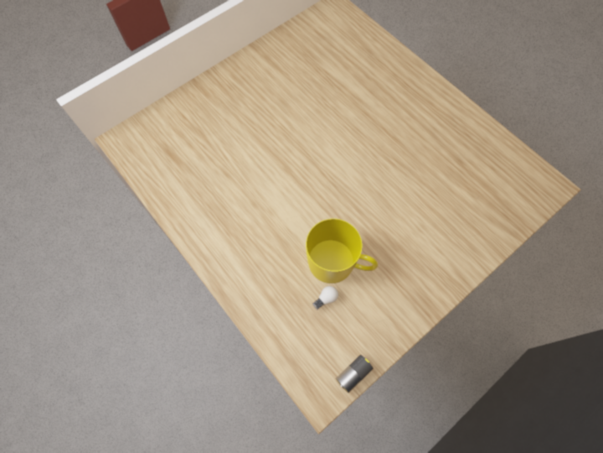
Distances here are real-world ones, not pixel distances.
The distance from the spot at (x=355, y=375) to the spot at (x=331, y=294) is 15 centimeters.
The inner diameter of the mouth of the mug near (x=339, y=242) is 10 centimeters.
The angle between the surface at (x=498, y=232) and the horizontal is 0 degrees.
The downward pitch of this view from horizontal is 67 degrees.
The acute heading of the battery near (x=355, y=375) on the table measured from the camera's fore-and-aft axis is 50 degrees.
